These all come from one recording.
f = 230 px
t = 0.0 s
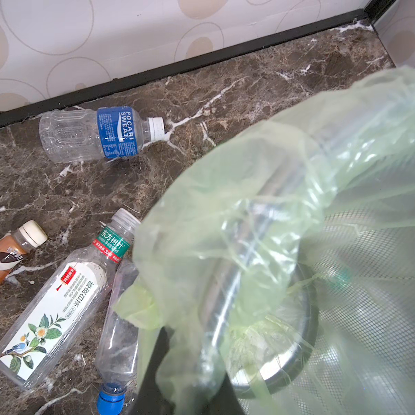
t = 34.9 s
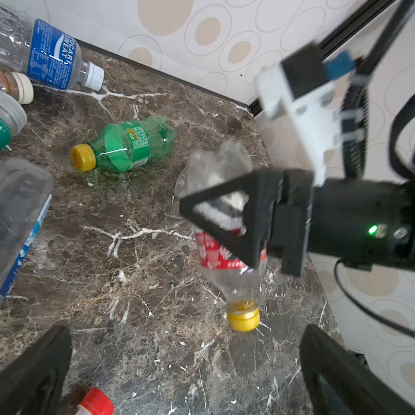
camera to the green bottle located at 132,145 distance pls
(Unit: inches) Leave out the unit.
12
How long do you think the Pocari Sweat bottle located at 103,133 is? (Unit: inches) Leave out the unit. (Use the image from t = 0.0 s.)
6
